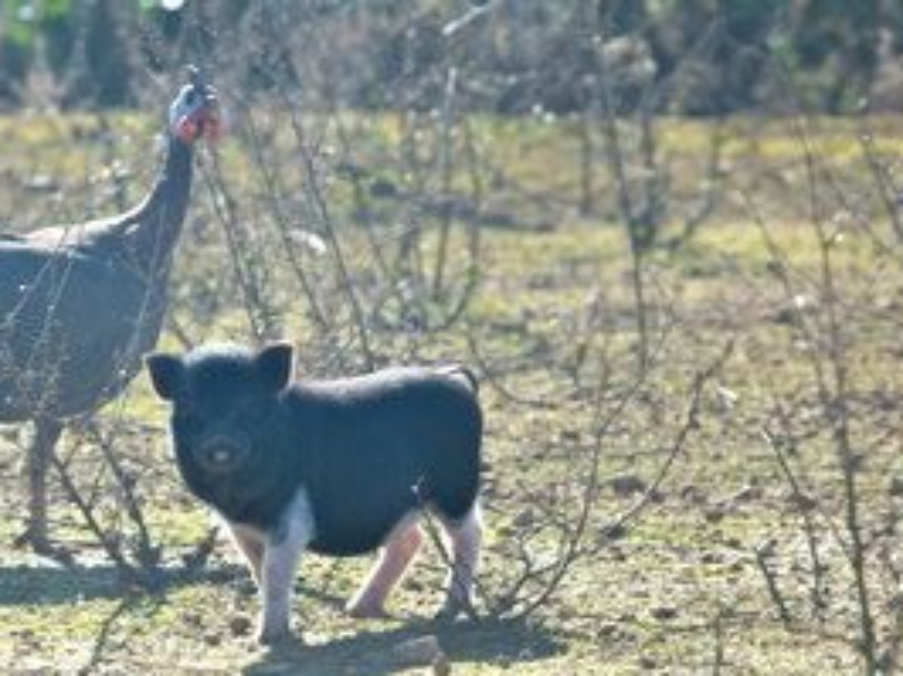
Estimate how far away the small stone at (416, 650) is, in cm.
1208.6
